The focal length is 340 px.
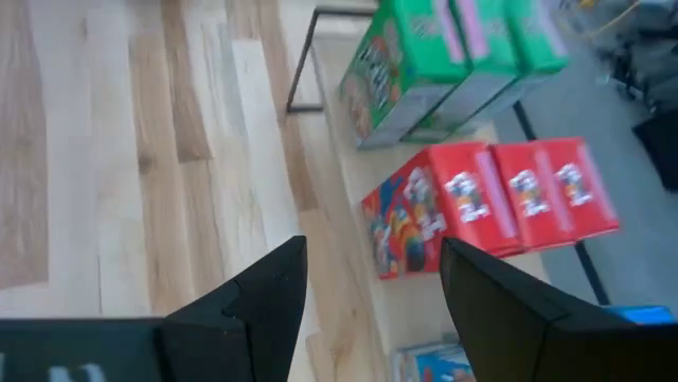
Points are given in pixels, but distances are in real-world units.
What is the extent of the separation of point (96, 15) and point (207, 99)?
17.9 cm

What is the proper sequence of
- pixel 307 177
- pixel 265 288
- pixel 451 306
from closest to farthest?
pixel 265 288
pixel 451 306
pixel 307 177

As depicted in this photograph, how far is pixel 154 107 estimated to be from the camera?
0.431 m

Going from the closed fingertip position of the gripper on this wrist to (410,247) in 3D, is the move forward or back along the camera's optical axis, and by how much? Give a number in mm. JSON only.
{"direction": "forward", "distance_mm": 132}

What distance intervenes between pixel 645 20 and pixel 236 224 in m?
3.271

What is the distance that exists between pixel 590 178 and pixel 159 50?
509mm

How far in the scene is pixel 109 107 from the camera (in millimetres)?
414

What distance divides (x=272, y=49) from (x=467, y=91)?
352 millimetres

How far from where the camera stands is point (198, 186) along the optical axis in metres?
0.419

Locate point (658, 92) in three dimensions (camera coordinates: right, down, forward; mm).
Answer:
(2062, -656, 2204)

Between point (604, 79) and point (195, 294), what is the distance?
2.652 m

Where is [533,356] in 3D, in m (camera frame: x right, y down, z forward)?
(0.035, 0.030, 0.062)

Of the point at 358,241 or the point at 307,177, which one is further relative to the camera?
the point at 307,177

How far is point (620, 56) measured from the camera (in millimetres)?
2255

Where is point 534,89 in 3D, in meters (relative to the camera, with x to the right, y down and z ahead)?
(0.168, -0.091, 0.296)

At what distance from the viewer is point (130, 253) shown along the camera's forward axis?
1.223 ft

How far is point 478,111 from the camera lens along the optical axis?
306 millimetres

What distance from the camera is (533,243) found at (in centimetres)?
20.1

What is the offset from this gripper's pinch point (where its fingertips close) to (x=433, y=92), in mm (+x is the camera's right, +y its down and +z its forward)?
(57, -92, 141)

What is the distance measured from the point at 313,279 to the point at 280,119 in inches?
8.84

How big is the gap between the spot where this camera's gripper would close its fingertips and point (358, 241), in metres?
0.197

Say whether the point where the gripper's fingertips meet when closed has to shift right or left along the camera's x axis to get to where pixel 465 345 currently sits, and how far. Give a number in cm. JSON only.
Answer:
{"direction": "right", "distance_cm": 2.1}

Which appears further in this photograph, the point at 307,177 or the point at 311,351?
the point at 307,177

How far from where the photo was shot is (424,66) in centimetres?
22.5

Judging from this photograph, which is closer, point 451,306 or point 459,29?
point 451,306

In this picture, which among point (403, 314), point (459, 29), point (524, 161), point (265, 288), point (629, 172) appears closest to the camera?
point (265, 288)

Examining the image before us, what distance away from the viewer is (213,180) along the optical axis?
0.426 m
